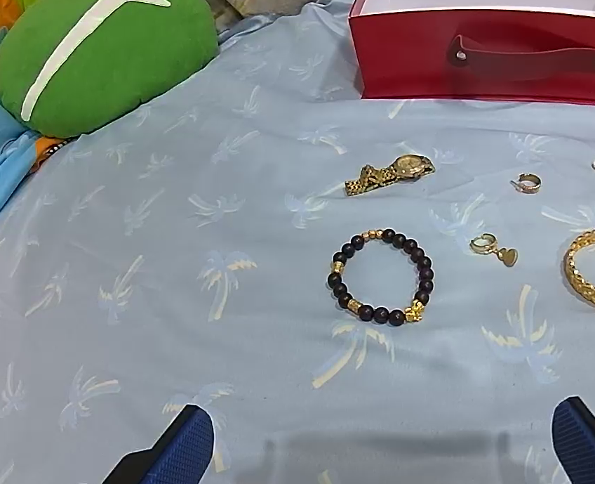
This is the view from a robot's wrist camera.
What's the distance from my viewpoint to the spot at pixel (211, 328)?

24.9 cm

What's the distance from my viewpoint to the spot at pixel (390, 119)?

36.2 cm

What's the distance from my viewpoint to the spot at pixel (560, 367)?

16.9 cm

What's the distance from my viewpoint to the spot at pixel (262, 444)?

18.8 cm

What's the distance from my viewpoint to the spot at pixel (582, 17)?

26.6 cm

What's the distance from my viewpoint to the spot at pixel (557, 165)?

27.2 cm

